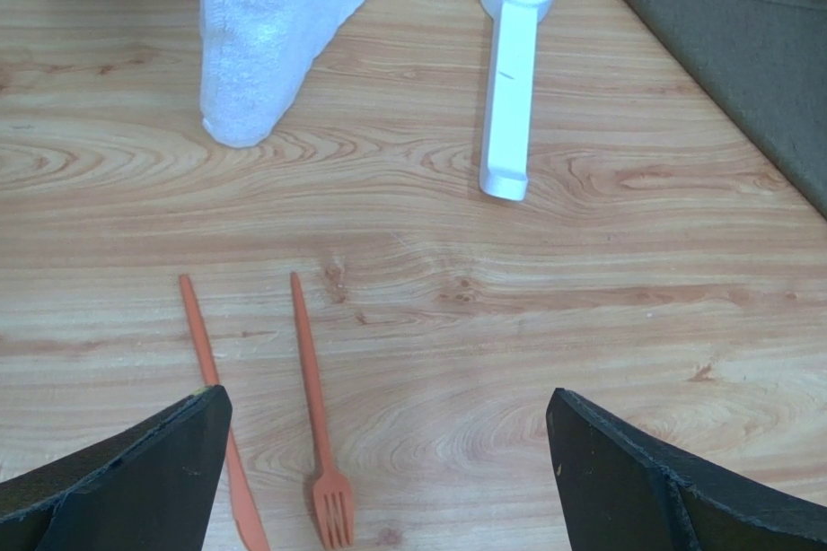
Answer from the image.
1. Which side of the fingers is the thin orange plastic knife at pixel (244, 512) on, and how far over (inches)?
3.5 in to the left.
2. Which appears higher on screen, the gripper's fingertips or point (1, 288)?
Point (1, 288).
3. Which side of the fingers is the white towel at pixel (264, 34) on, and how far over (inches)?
2.4 in to the left.
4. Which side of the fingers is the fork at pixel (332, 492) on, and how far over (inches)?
1.4 in to the left.
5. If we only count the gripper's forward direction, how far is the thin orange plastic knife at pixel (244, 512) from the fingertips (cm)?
5.8 cm.
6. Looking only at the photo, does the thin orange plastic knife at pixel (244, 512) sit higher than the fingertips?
No.
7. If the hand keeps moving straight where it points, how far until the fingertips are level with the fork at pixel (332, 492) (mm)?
69 mm.
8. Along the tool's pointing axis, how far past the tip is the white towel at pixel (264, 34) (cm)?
20.0 cm.
